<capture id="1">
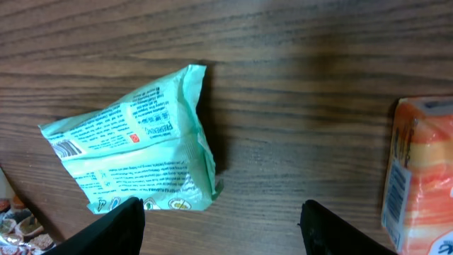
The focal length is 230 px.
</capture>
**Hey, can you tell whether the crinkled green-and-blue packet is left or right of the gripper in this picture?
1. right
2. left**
2

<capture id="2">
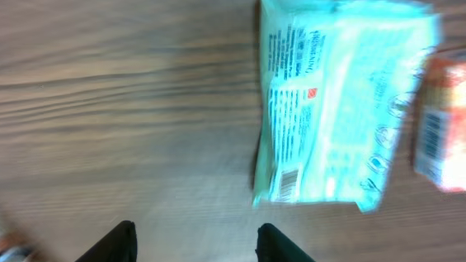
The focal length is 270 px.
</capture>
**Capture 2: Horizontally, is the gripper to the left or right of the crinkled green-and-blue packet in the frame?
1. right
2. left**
2

